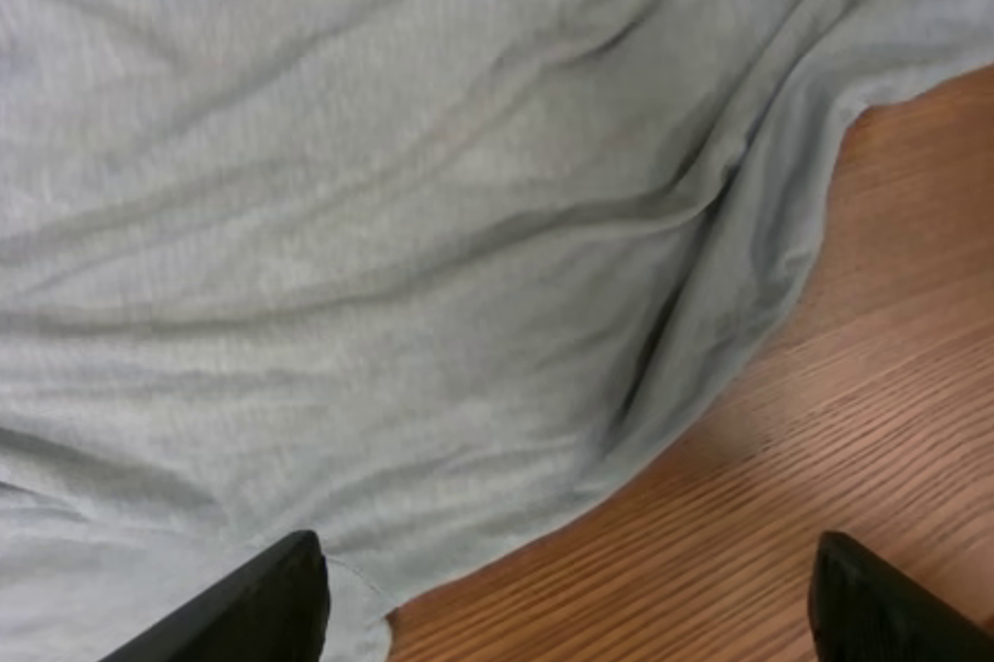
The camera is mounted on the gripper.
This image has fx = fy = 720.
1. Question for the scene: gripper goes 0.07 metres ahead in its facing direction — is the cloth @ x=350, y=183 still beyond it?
Yep
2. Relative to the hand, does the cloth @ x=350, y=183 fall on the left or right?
Left
